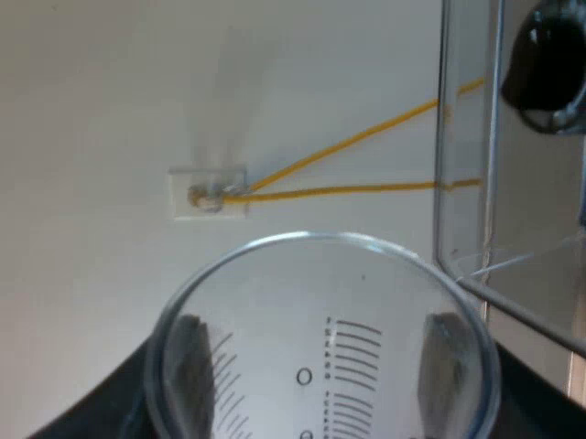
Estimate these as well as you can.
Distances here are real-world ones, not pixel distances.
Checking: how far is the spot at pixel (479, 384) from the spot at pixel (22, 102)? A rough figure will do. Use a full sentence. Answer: From the spot at pixel (479, 384) to the spot at pixel (22, 102) it is 75cm.
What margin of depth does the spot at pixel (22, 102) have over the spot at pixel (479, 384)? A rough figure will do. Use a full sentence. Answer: The depth offset of the spot at pixel (22, 102) relative to the spot at pixel (479, 384) is 62cm.
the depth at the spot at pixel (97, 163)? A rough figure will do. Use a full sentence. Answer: From the lens, the spot at pixel (97, 163) is about 75cm away.
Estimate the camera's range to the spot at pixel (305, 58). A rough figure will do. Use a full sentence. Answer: From the viewpoint of this photo, the spot at pixel (305, 58) is 78cm away.
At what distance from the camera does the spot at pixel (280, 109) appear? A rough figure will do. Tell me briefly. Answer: The depth of the spot at pixel (280, 109) is 79cm.
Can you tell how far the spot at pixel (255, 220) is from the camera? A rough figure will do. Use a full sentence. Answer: The camera sees the spot at pixel (255, 220) at a depth of 81cm.
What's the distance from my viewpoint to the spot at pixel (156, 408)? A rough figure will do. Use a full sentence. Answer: Along the camera's viewing axis, the spot at pixel (156, 408) is 8cm out.
